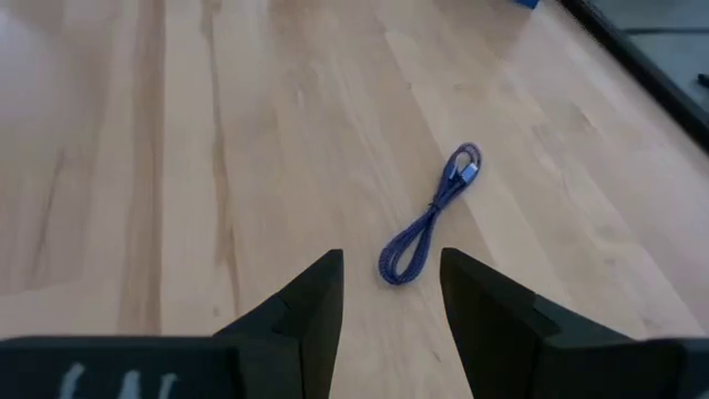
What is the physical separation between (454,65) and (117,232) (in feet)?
1.18

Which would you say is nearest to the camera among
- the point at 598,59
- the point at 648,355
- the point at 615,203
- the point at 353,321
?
the point at 648,355

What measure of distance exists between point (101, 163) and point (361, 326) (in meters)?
0.23

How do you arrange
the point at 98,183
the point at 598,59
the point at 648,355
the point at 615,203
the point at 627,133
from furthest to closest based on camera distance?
the point at 598,59, the point at 627,133, the point at 615,203, the point at 98,183, the point at 648,355

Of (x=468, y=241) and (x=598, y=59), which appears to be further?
(x=598, y=59)

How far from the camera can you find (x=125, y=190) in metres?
0.26

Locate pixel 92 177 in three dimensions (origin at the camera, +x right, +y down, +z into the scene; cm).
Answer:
(-19.3, -1.7, 26.3)

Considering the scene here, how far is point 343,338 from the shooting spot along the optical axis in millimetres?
227

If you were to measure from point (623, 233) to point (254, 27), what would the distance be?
410 mm

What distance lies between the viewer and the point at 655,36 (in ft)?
7.17

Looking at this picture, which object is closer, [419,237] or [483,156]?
[419,237]

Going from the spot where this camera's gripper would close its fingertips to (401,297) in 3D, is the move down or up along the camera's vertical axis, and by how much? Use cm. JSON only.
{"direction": "down", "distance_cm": 4.8}

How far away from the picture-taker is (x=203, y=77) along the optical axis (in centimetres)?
33.6

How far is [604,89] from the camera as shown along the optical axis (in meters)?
0.42

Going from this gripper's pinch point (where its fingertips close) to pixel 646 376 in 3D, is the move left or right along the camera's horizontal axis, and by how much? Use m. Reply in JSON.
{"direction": "right", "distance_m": 0.021}

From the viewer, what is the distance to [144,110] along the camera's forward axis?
0.998 feet

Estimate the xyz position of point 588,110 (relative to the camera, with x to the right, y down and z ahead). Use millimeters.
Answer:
(257, -100, 393)

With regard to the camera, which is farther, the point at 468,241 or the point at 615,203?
the point at 615,203

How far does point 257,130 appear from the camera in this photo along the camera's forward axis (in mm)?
310

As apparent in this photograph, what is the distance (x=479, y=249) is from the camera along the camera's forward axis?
0.28 m

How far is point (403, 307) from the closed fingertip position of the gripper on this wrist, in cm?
14.7

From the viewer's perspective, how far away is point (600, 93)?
41.3 centimetres

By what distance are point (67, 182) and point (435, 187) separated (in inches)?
11.04

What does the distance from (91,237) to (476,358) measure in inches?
10.17

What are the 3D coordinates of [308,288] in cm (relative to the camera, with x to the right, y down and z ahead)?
(-1.0, 1.9, 7.7)

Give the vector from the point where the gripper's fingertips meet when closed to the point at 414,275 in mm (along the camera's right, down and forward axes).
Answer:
(31, 33, 141)

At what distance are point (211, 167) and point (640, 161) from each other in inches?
16.11
